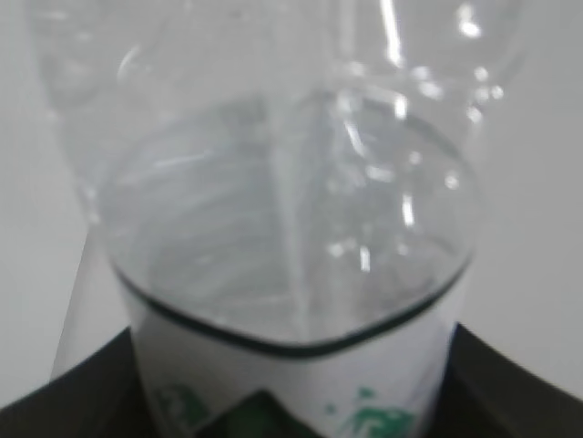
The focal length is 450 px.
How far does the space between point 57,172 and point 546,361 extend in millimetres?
500

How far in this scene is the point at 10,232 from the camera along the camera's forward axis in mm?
428

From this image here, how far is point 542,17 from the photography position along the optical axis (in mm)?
359

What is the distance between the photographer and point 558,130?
1.135 ft

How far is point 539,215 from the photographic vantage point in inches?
13.58

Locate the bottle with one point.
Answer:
(291, 182)

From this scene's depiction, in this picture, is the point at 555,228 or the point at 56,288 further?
the point at 56,288

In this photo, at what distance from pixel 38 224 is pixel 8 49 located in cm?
17.4

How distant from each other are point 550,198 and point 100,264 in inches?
18.02

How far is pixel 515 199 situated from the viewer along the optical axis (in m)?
0.35

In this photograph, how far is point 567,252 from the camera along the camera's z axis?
1.081 ft

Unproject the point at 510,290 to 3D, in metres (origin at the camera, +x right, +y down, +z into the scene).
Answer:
(0.166, 0.067, 0.344)

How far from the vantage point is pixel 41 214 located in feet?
1.54

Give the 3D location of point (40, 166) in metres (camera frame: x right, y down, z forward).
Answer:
(-0.266, -0.038, 0.474)

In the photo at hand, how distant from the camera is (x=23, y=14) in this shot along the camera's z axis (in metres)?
0.45

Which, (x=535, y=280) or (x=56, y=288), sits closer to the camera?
(x=535, y=280)

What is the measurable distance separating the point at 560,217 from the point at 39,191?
19.07 inches
